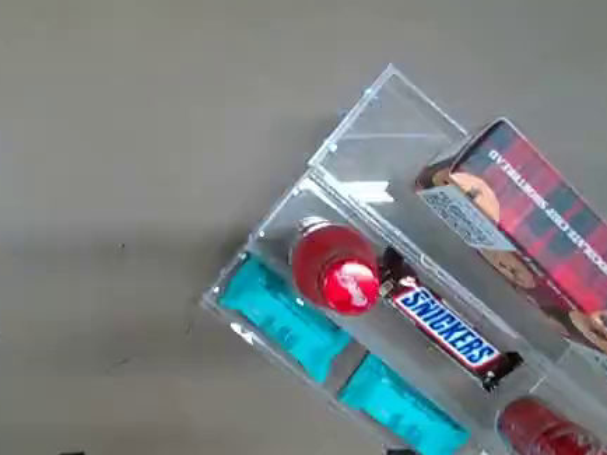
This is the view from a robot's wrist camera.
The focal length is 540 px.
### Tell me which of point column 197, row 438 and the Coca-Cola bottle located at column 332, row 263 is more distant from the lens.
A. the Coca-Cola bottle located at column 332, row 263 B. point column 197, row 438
B.

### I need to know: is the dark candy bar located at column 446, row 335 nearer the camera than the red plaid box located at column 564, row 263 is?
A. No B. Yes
A.

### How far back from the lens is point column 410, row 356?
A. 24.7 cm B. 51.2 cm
B.

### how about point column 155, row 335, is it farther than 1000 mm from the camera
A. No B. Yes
A.

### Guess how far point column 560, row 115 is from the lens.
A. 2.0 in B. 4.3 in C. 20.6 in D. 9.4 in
C.

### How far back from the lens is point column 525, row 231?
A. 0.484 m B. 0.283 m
B.

